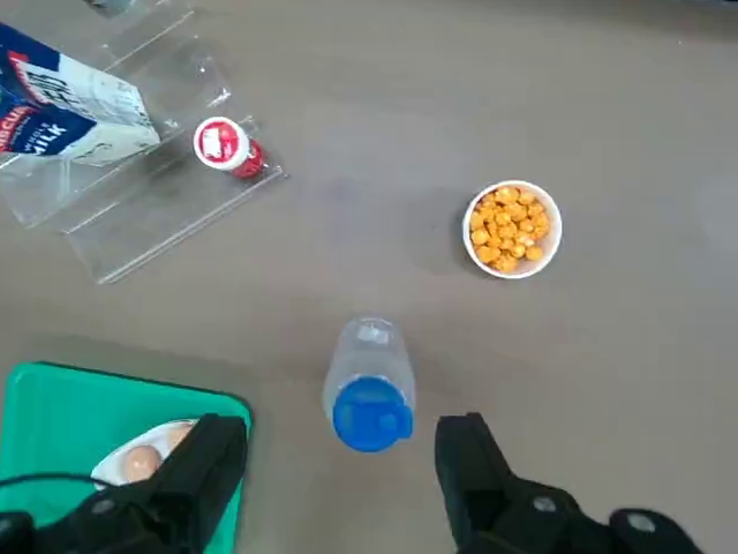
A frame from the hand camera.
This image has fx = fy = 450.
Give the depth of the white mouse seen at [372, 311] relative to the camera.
not found

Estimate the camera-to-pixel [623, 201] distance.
roughly 594 mm

